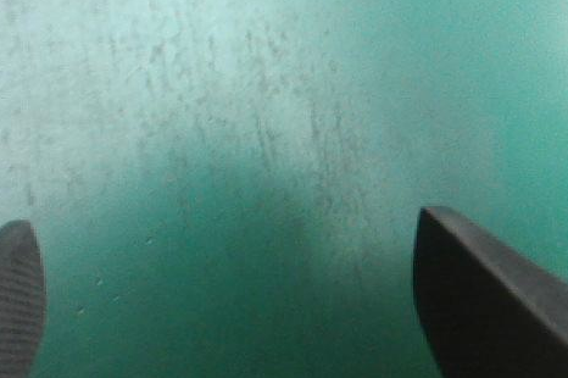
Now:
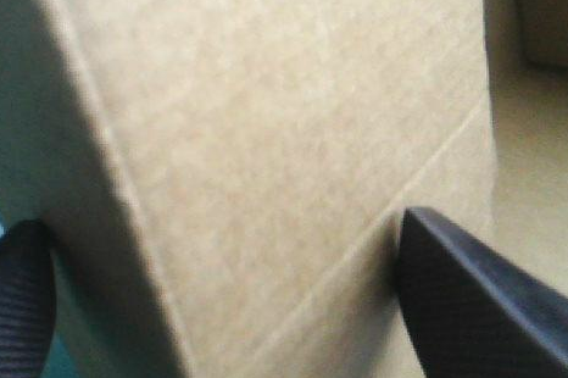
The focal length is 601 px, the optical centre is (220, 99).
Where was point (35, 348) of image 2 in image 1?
on the gripper
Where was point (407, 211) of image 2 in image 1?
on the gripper
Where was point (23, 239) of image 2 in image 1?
on the gripper
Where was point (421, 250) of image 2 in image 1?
on the gripper
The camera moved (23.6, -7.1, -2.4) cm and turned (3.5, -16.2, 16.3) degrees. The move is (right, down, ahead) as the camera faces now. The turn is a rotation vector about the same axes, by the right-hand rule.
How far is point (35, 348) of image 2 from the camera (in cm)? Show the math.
Same point in image 1: it moves with the camera, so can't triangulate
Depth ≈ 10.6 cm
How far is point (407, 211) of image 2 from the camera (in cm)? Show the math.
Same point in image 1: it moves with the camera, so can't triangulate
Depth ≈ 11.4 cm
